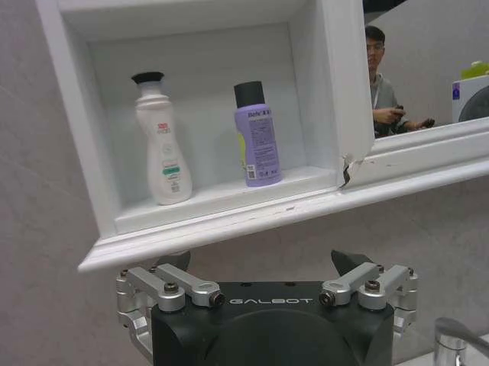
What's the biggest dimension of the lilac bottle seen at <260, 164>? Reply in plain English. Maybe 119 mm.
